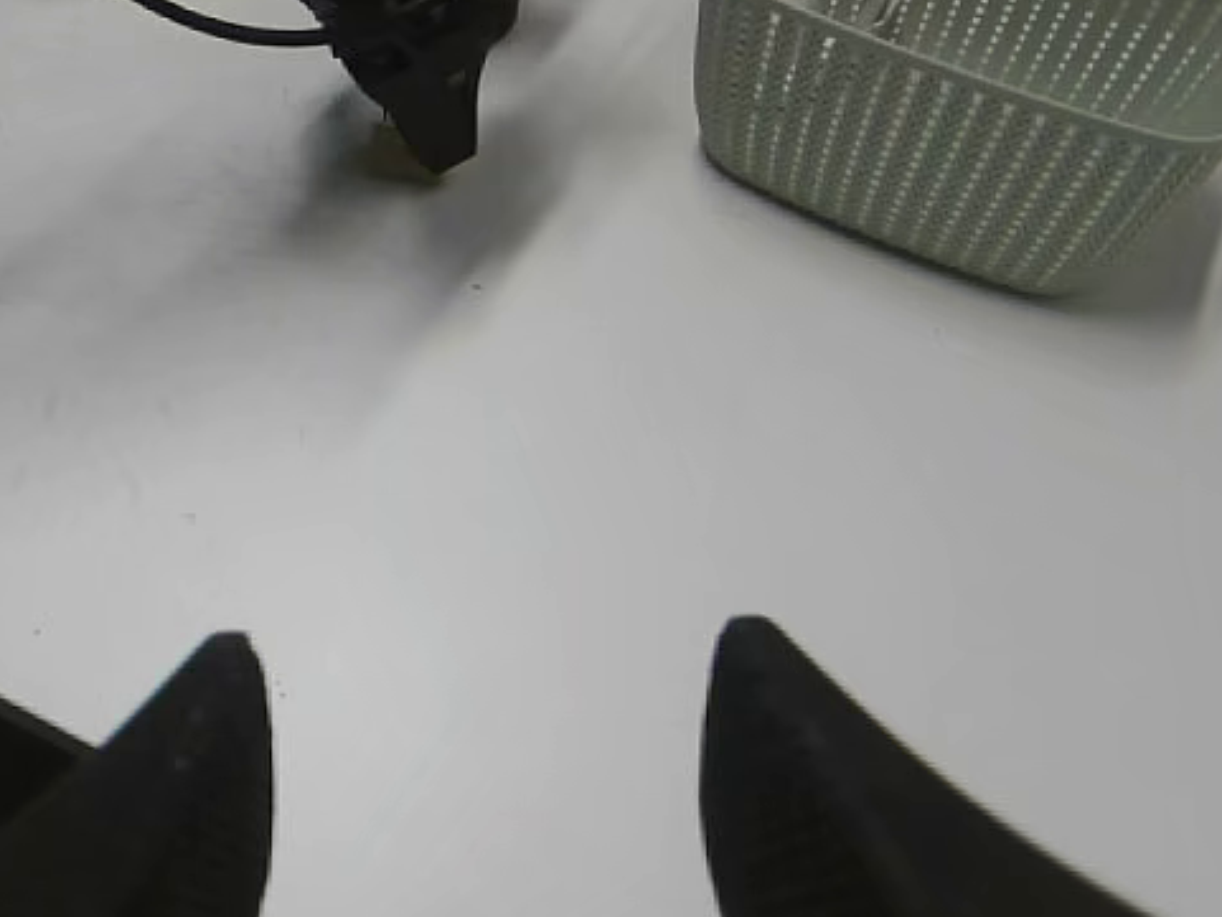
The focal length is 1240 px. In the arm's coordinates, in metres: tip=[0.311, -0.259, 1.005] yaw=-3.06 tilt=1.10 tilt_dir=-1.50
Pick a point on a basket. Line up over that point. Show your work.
Basket: pixel (989, 85)
Where the gripper would land: below the picture
Gap right in the picture ≈ 0.177 m
Gap up in the picture ≈ 0.306 m
Picture right, in the arm's axes = (cos(yaw), sin(yaw)) = (cos(-3.06), sin(-3.06)) = (-0.997, -0.082)
Picture up, in the arm's axes = (-sin(yaw), cos(yaw)) = (0.082, -0.997)
Move = gap right × picture right + gap up × picture up = 0.177 × (-0.997, -0.082) + 0.306 × (0.082, -0.997) = (-0.151, -0.320) m
Target = tip + move = (0.311, -0.259) + (-0.151, -0.320) = (0.160, -0.579) m
Length of the move = √((-0.151)² + (-0.320)²) = 0.354 m
Lined up before moving (within 0.02 m)? 0.354 ≥ 0.02, so no
